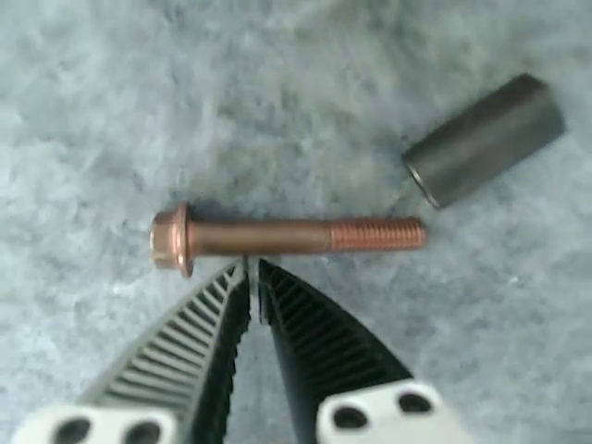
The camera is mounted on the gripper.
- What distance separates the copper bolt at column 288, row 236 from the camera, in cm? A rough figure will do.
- 11 centimetres
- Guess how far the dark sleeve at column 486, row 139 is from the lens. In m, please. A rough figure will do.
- 0.10 metres
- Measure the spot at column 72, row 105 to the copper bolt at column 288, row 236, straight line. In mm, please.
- 64 millimetres
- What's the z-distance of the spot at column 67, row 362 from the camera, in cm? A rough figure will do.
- 14 centimetres
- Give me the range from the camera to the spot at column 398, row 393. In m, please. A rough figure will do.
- 0.08 metres
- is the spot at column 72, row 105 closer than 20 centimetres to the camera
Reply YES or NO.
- YES
